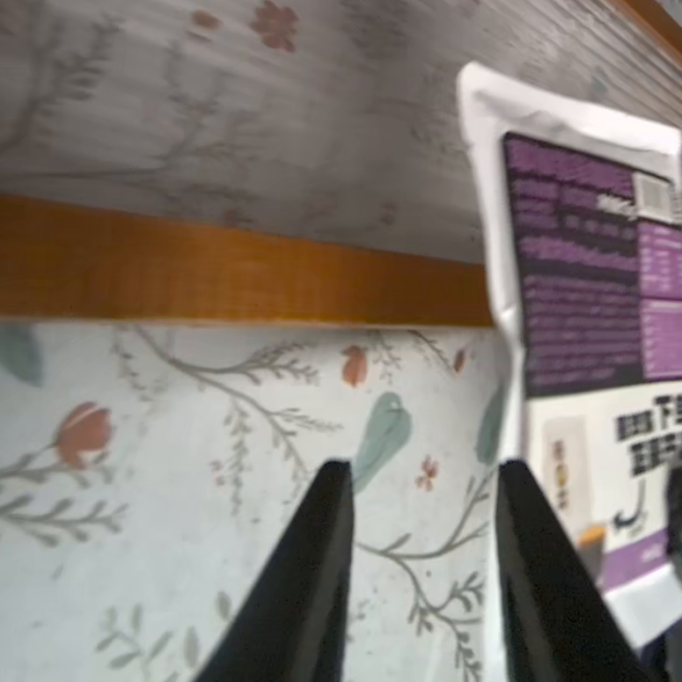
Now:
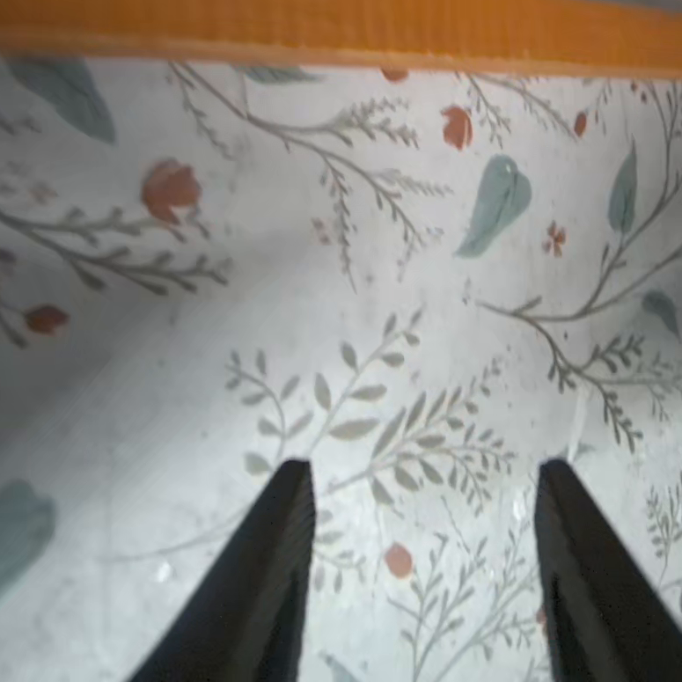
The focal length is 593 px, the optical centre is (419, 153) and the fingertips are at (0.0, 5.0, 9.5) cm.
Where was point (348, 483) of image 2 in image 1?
out of view
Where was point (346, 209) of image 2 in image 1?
[244, 448]
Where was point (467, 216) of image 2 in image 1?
[353, 453]
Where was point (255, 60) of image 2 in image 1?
[196, 322]
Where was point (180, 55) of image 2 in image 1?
[134, 323]
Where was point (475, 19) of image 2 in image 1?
[386, 287]
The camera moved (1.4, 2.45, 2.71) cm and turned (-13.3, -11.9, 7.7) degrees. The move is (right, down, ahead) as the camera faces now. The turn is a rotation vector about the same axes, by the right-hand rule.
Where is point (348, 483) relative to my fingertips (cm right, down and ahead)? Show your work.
In image 1: out of view, so can't triangulate
Depth by eye ≈ 14.1 cm
Right of the camera ≈ -1.7 cm
Down from the camera ≈ 7.4 cm
From the fingertips = (right, down, depth) - fingertips = (-1.7, 7.4, 14.1) - (0.0, 5.0, 9.5) = (-1.7, 2.4, 4.6) cm
If I closed now, would that point be between the fingertips? no
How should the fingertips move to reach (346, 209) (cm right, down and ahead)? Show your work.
In image 1: (244, 448)
Lens distortion: small, but non-square pixels can throw off triangulation
Depth by eye ≈ 14.6 cm
Right of the camera = (x - centre x) × depth / focal length = (346 - 419) × 14.6 / 593 = -1.8 cm
Down from the camera = (y - centre y) × depth / focal length = (209 - 153) × 14.6 / 593 = 1.4 cm
From the fingertips = (right, down, depth) - fingertips = (-1.8, 1.4, 14.6) - (0.0, 5.0, 9.5) = (-1.8, -3.6, 5.1) cm
If I closed now, would that point be between the fingertips? no
